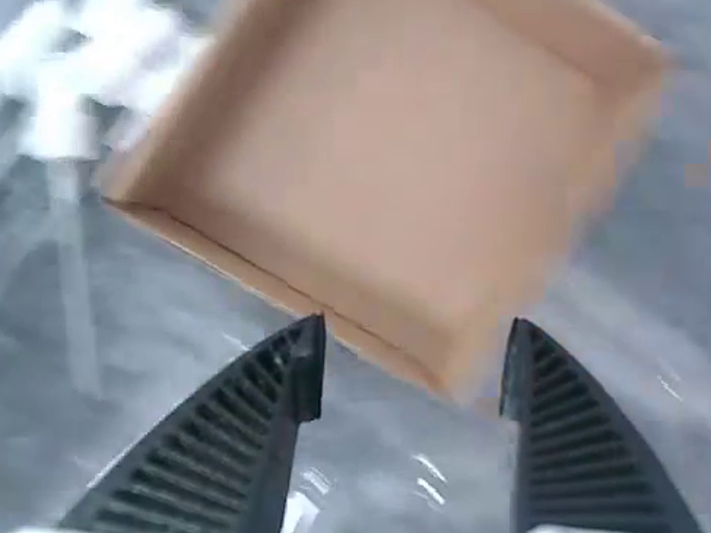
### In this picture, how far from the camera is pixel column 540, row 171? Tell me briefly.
Maybe 0.302 meters.

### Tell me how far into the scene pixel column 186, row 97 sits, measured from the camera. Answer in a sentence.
I'd estimate 0.266 meters.

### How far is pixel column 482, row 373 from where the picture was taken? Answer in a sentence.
It's 0.294 meters away.

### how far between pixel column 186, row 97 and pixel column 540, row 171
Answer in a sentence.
That's roughly 0.160 meters.

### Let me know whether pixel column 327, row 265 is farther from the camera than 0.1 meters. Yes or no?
yes

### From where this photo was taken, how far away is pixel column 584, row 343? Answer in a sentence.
It's 0.293 meters away.

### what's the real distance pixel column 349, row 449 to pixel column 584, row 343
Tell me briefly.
Somewhere around 0.115 meters.

